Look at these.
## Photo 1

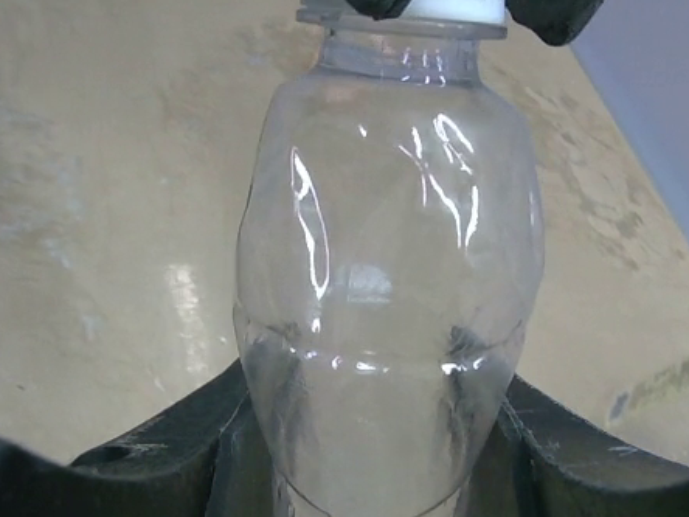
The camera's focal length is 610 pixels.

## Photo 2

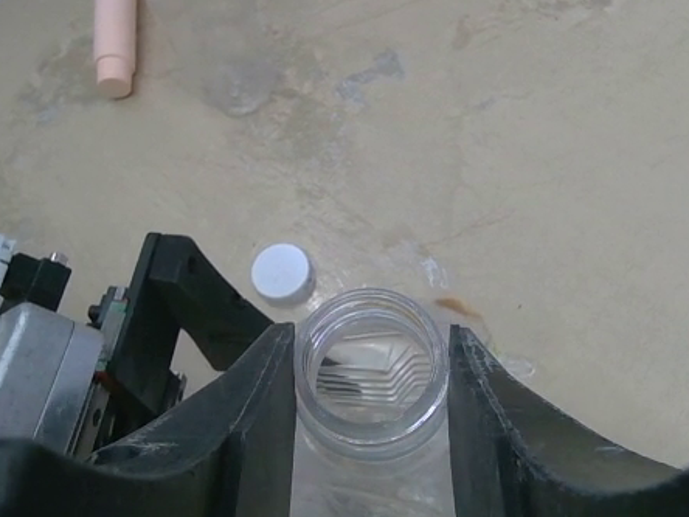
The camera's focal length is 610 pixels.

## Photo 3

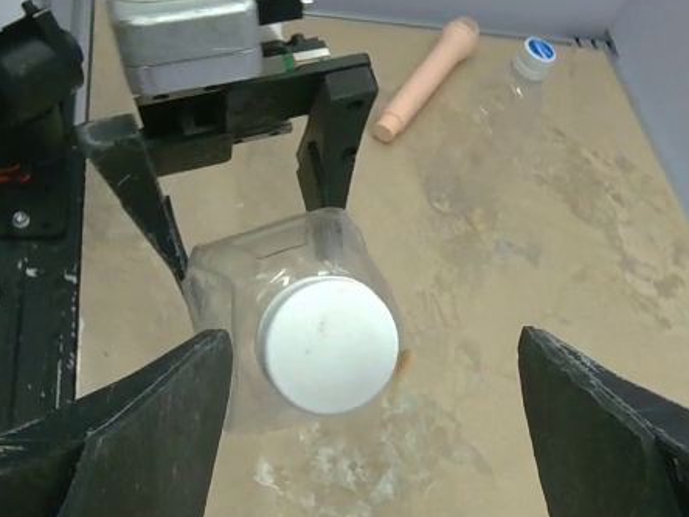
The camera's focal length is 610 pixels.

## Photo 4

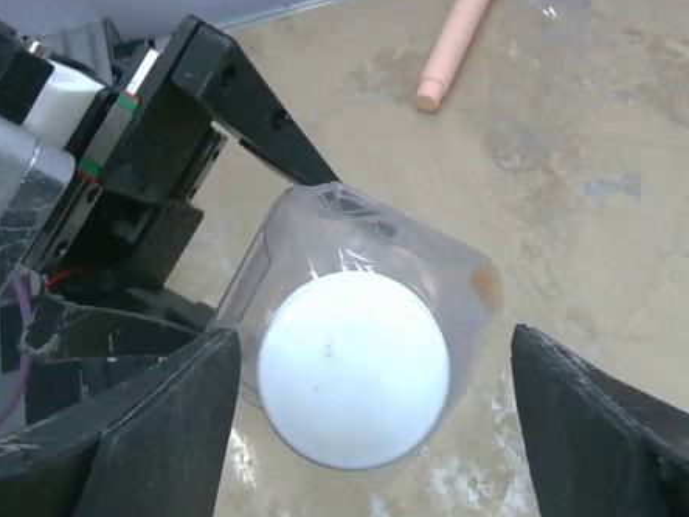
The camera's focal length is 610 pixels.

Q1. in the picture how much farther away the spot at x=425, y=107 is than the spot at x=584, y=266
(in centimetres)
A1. 9.3 centimetres, approximately.

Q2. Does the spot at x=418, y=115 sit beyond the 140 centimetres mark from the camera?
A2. No.

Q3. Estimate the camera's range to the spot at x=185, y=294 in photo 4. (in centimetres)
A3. Roughly 55.3 centimetres.

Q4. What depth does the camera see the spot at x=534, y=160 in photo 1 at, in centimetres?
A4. The camera is 66.7 centimetres from the spot at x=534, y=160 in photo 1.

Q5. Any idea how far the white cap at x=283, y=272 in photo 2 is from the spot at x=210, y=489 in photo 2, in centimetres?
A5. I get 33.4 centimetres.

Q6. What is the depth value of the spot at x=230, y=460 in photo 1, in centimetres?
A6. The spot at x=230, y=460 in photo 1 sits about 7.6 centimetres away.

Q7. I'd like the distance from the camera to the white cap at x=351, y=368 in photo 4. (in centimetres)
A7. Looks like 11.7 centimetres.

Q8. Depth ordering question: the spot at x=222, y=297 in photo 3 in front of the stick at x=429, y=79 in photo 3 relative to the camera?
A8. Yes.

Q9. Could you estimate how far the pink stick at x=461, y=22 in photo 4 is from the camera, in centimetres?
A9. It's about 63.9 centimetres away.

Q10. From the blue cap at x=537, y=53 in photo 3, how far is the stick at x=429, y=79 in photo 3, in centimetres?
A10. Somewhere around 23.3 centimetres.

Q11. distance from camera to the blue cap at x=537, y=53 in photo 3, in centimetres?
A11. 50.5 centimetres from the camera.

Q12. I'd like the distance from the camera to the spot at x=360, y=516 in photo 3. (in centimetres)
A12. Roughly 48.6 centimetres from the viewpoint.

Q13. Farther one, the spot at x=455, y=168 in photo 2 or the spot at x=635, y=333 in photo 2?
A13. The spot at x=455, y=168 in photo 2 is further away.

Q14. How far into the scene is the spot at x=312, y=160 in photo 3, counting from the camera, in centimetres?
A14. Looks like 28.8 centimetres.

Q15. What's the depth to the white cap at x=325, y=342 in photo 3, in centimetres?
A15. Looks like 17.1 centimetres.

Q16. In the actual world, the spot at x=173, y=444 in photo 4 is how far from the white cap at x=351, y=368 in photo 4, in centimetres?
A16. Around 3.5 centimetres, point to point.

